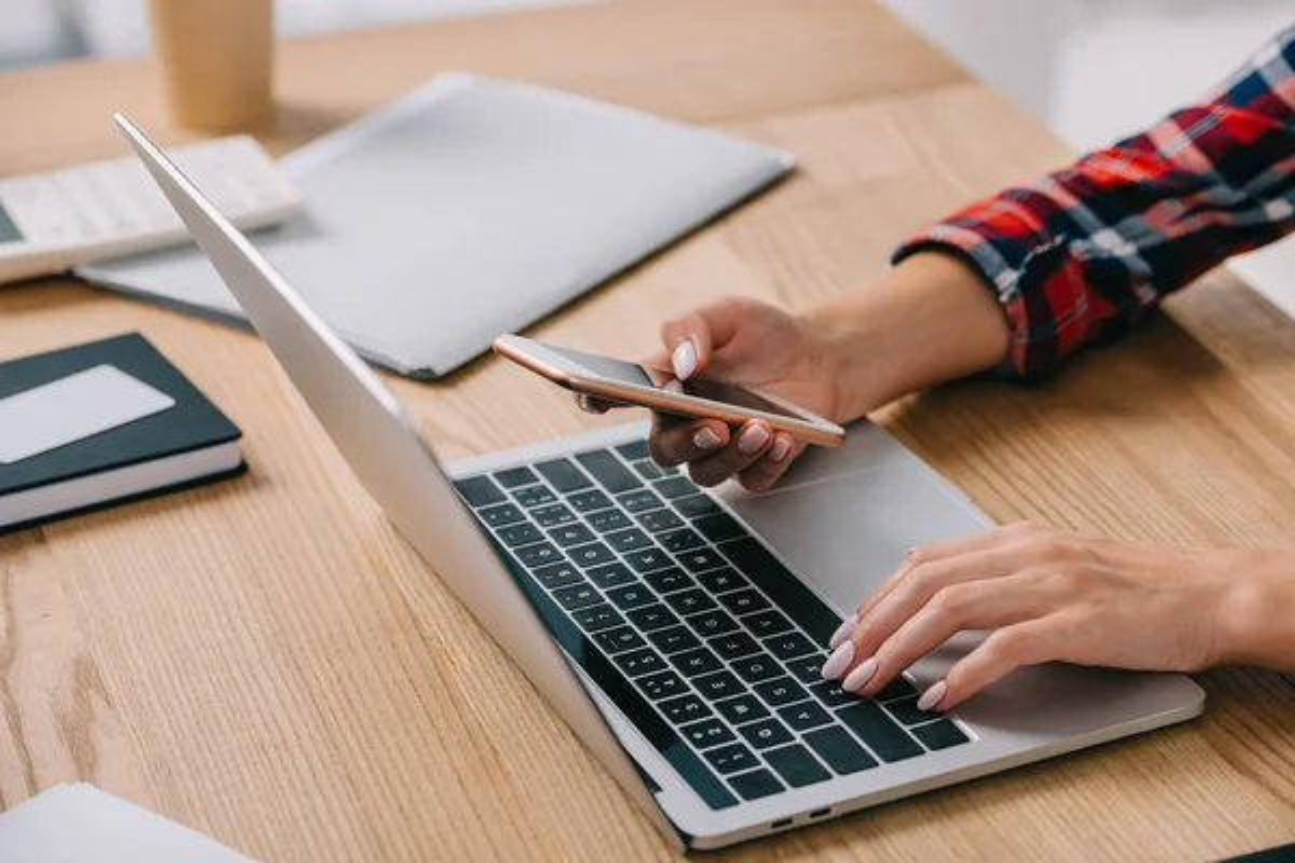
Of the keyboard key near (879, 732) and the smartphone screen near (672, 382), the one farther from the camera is the smartphone screen.
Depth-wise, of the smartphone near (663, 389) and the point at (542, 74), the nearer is the smartphone near (663, 389).
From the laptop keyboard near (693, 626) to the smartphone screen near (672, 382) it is 5 in.
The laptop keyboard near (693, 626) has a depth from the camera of 39 in.
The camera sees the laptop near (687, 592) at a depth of 40 in.
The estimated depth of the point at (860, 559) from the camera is 41 in.
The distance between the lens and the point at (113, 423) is 43 in.
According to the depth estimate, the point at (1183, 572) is 39 in from the camera.
